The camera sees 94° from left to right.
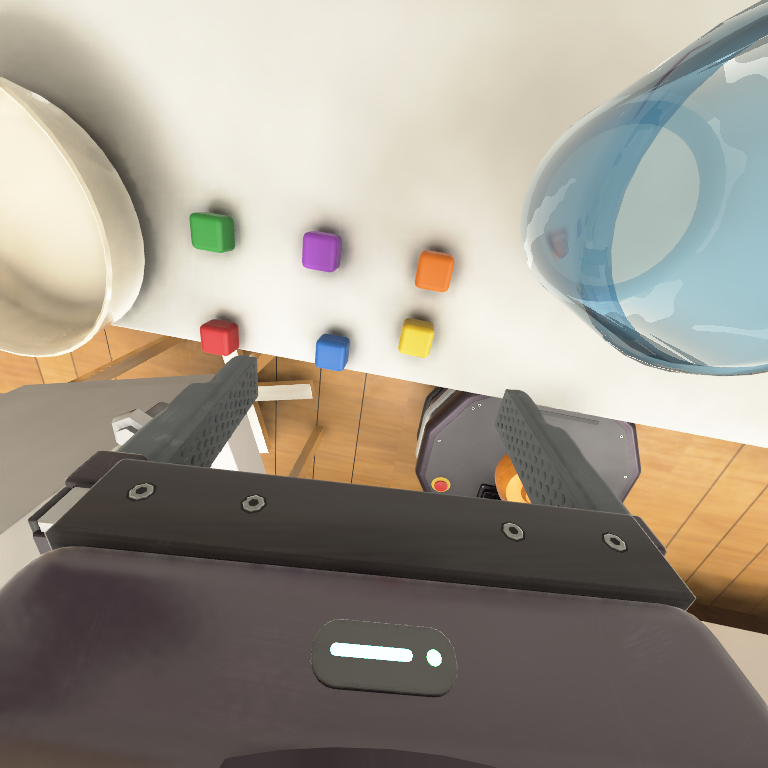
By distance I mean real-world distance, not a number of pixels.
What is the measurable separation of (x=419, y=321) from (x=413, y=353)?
19mm

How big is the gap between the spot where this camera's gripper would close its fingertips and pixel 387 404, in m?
0.964

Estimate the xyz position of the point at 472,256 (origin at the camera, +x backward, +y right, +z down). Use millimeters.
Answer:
(-189, 47, -67)

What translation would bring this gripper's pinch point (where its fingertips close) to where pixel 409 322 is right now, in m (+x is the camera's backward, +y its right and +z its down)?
(-0.034, 0.016, -0.038)

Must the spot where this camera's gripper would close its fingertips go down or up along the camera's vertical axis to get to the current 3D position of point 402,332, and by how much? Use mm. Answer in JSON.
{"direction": "up", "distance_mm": 32}

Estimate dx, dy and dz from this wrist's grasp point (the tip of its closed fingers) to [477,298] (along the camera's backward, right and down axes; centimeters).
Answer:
(-3.5, 5.3, -5.1)

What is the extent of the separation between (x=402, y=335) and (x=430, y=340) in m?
0.016

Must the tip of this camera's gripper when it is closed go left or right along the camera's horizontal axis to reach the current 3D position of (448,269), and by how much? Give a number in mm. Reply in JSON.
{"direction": "right", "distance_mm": 34}

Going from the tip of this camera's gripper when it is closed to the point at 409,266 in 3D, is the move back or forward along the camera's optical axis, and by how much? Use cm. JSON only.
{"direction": "forward", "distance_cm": 3.2}

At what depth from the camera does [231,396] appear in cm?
13.0

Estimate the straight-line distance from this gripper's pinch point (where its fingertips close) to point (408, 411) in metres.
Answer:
0.971

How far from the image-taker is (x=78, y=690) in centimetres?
4.0

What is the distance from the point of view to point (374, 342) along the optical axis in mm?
217

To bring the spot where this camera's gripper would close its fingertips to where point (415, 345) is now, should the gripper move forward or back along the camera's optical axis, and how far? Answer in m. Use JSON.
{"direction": "forward", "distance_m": 0.034}

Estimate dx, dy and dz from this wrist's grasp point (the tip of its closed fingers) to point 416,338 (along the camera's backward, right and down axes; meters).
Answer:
(-0.032, 0.019, -0.029)

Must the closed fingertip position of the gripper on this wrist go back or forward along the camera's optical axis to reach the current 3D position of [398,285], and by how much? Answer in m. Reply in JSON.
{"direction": "forward", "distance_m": 0.037}

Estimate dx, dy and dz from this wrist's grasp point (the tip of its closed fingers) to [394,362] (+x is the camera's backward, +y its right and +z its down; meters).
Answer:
(-0.058, 0.008, -0.017)

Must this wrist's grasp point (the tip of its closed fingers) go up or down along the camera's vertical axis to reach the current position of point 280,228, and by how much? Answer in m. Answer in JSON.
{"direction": "up", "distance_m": 0.088}

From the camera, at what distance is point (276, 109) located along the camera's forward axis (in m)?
0.171

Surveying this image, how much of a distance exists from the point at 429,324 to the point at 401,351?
0.022 metres
